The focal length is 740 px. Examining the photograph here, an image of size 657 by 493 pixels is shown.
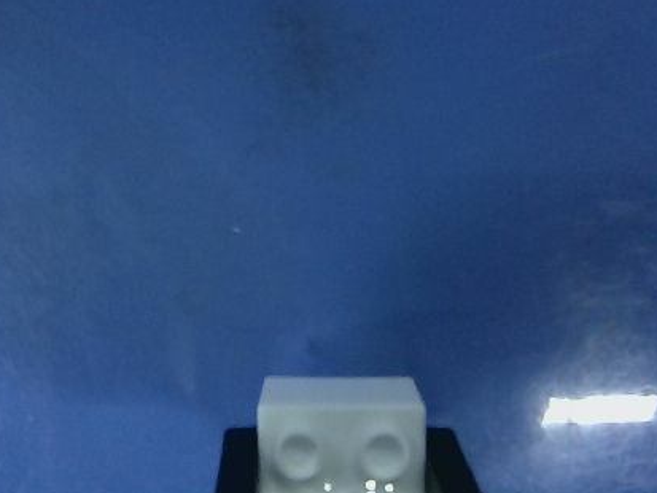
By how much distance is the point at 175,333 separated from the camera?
0.199 metres

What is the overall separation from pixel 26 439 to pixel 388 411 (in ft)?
0.364

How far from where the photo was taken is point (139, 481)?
8.15 inches

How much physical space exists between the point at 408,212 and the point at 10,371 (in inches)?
4.55

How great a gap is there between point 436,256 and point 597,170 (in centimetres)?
4.7

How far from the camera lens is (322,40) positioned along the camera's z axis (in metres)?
0.186

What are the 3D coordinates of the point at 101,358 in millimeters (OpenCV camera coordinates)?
(-62, 30, 200)

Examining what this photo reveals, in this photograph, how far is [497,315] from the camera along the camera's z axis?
199mm

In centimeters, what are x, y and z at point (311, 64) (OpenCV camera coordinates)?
(-0.4, -4.7, 18.7)

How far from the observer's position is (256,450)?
0.149 metres

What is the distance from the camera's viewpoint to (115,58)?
18.6cm

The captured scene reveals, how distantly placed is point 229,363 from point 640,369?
4.30 inches

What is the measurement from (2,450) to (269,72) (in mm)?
127

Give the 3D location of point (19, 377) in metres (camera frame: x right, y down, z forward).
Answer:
(-0.084, 0.036, 0.199)

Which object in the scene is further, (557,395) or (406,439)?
(557,395)

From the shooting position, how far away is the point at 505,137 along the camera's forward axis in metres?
0.190

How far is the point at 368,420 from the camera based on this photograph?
0.149 metres

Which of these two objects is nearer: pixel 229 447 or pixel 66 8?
pixel 229 447

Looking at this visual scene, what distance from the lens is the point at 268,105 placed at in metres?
0.189

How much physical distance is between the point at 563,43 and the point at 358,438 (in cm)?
11.1

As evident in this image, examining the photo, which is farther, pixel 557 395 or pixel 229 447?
pixel 557 395
